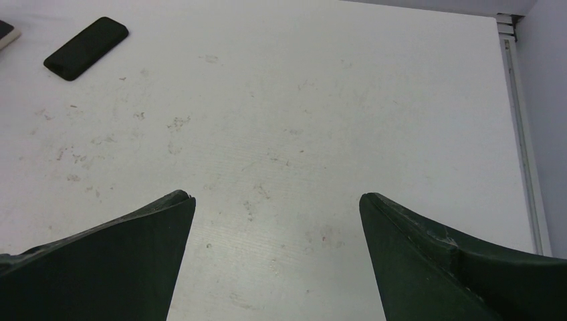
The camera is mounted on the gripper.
- Tell me if point x=362, y=88 is farther away than point x=45, y=252. (yes/no)
- Yes
- Is point x=396, y=73 less than 0.7 m from the camera? (yes/no)
- Yes
- From where this photo was taken, how far away is point x=144, y=33 in m? Answer in a sentence.
- Point x=144, y=33 sits about 0.562 m away.
- From this vantage point, how far off is point x=27, y=180 in m? Tell me briefly.
- 0.426 m, roughly.
- From this vantage point, how far off is point x=337, y=247 in m? Tell me briefly.
- Maybe 0.369 m.
- Depth to point x=219, y=185, please. Answer in m. Answer in a sentence.
- I'd say 0.413 m.
- Work out how far point x=219, y=185 is from point x=337, y=247. Answer in m. Tell me briefly.
- Around 0.181 m.
